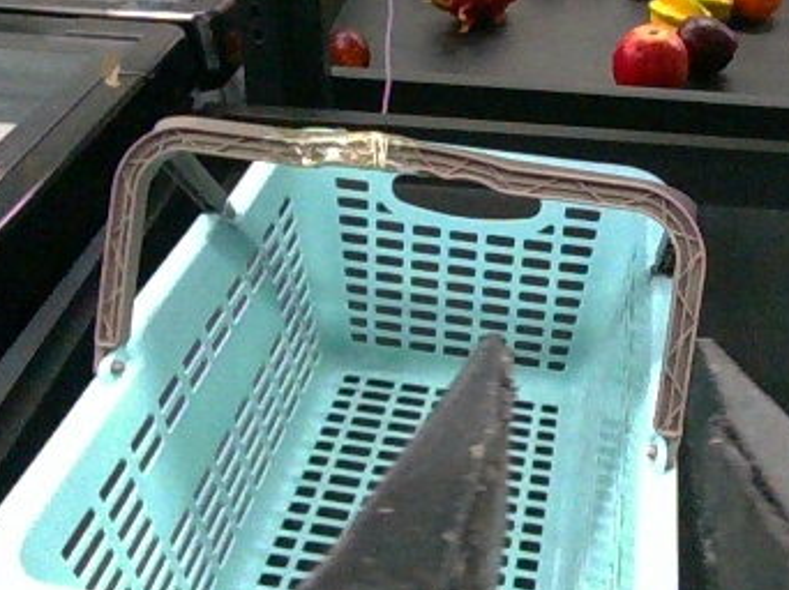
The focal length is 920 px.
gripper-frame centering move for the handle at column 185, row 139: left by 0.163 meters / down by 0.132 meters
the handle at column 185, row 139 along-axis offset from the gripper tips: 0.315 meters
